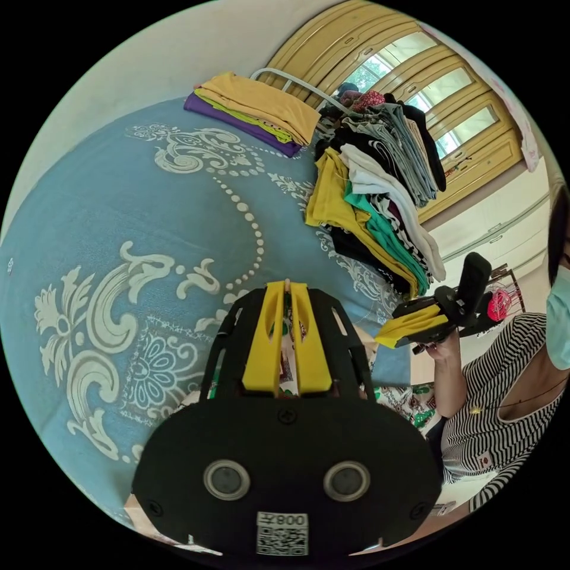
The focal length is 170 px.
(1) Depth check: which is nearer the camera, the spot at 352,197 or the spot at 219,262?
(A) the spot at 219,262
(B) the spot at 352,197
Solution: (A)
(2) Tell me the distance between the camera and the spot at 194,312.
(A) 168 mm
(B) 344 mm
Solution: (A)
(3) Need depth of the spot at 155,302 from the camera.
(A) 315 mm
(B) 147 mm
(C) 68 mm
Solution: (B)
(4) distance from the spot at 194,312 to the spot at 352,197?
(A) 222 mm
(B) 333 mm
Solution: (B)
